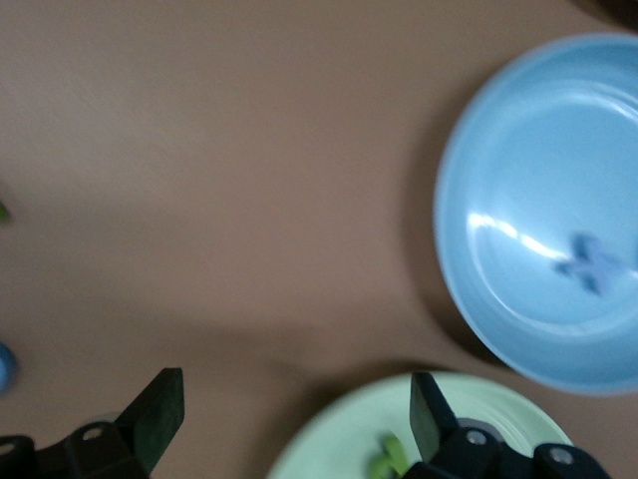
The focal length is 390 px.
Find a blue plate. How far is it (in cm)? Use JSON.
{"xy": [536, 199], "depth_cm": 23.4}
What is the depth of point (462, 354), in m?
0.24
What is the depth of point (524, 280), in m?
0.23
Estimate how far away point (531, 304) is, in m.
0.23
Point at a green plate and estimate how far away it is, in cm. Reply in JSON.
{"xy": [335, 446], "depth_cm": 22.1}
